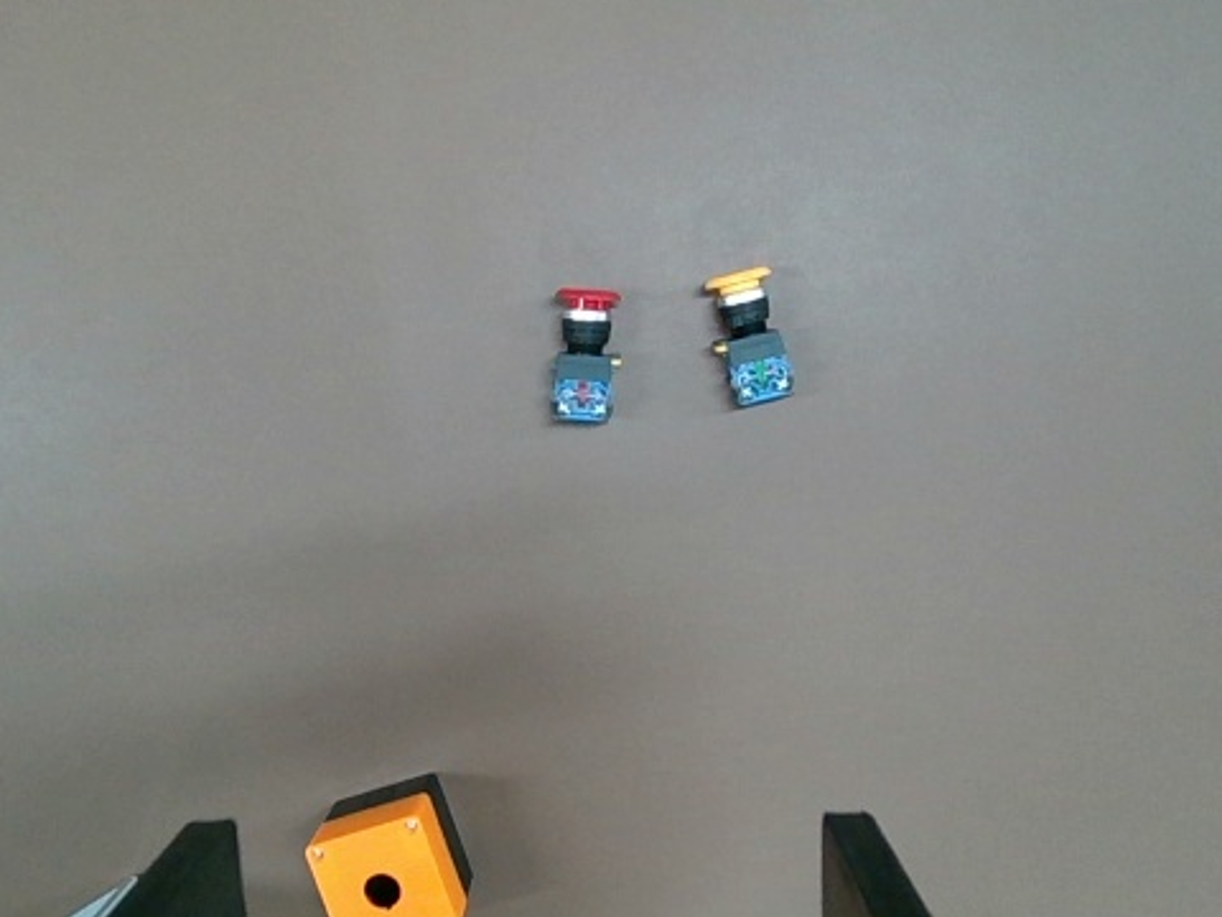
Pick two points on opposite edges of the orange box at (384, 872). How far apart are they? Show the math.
Physical size ≈ 8.6 cm
Edges: (321, 894), (461, 847)
Size in pixels = √((461 - 321)² + (894 - 847)²) = 148 px
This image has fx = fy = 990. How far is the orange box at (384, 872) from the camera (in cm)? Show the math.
Distance from the camera = focal length × physical size / size in pixels = 990 × 8.6 / 148 = 57.5 cm
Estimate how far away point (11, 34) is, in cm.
58.3
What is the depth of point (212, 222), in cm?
59.4
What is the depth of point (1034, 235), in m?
0.59
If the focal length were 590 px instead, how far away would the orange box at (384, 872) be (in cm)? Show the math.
Distance from the camera = focal length × physical size / size in pixels = 590 × 8.6 / 148 = 34.3 cm
